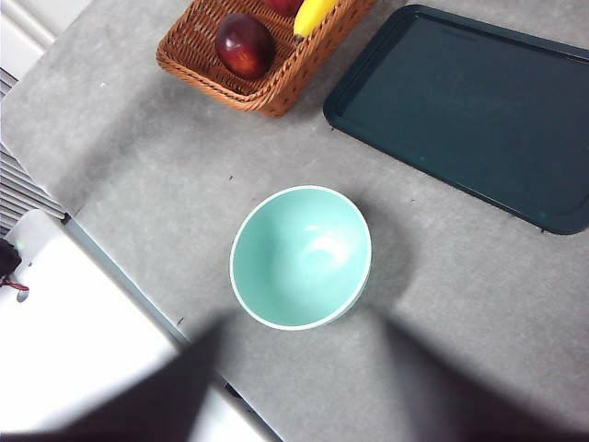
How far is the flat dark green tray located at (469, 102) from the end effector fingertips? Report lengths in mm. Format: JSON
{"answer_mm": 334}
